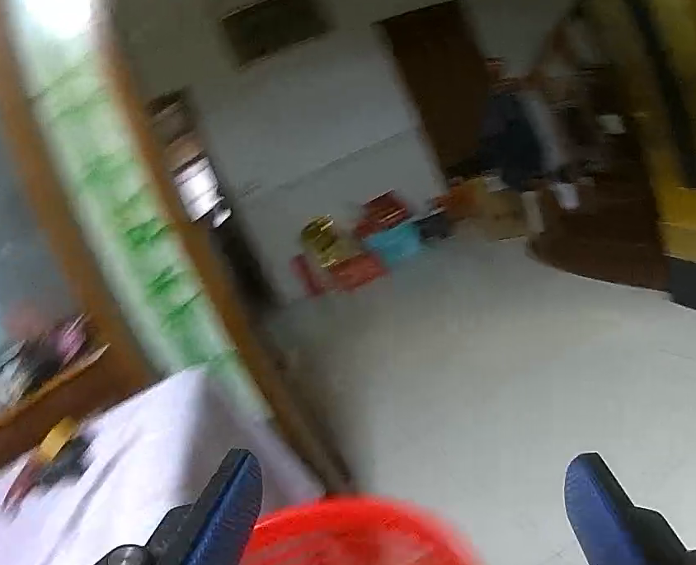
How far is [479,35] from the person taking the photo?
443.8 cm

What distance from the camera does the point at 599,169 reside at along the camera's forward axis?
8.713ft

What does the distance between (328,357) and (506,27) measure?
12.142 feet

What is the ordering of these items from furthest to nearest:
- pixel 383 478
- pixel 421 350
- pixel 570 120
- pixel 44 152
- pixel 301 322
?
pixel 301 322
pixel 570 120
pixel 421 350
pixel 383 478
pixel 44 152

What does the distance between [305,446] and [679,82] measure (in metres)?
1.531

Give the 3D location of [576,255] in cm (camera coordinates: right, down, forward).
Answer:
(121.0, -16.0, 250.8)

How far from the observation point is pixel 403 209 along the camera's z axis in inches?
169.44

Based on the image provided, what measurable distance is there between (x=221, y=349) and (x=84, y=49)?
0.819 m

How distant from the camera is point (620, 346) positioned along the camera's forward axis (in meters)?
1.648

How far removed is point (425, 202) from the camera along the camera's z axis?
4.577m

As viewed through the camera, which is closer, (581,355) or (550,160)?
(581,355)

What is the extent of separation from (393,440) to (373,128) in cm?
332.5

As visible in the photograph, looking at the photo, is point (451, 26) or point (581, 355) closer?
point (581, 355)

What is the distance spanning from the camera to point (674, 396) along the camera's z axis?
4.147 feet

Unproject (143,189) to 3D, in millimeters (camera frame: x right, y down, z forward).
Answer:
(-484, -223, 1114)

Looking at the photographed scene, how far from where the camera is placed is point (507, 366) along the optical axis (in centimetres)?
191.9

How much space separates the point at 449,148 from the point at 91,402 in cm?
416.1

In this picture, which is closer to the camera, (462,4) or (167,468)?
(167,468)

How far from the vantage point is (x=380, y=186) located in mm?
4558

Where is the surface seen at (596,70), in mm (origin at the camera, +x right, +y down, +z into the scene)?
(1457, -1325, 2621)

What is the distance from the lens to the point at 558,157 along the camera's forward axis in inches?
107.96

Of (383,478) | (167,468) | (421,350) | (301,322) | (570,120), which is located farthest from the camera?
(301,322)

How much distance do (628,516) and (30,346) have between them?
51.80 inches
